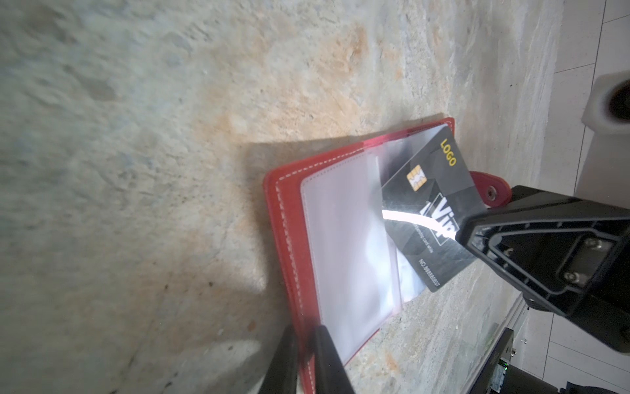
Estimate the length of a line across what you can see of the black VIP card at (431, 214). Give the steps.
Physical size ~ 6.0 cm
Edges: (395, 243), (473, 183)
Apparent size = sqrt((473 - 395)**2 + (243 - 183)**2) = 98 px
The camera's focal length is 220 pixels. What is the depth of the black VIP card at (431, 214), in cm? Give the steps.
Depth = focal length * physical size / apparent size = 220 * 6.0 / 98 = 13.5 cm
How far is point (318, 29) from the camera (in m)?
0.086
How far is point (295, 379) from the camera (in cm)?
7.1
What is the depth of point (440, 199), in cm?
13.1
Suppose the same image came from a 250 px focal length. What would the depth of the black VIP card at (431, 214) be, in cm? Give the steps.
Depth = focal length * physical size / apparent size = 250 * 6.0 / 98 = 15.3 cm
